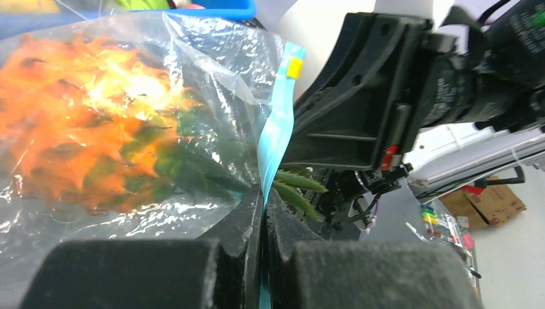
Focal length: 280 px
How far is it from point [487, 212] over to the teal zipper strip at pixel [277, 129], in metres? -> About 3.008 metres.
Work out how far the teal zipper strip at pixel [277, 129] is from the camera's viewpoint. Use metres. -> About 0.141 metres.
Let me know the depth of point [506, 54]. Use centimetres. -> About 18.3 centimetres.
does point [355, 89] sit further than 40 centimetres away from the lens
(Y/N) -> N.
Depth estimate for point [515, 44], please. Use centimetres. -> About 17.8 centimetres.
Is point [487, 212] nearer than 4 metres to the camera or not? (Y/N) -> Y.
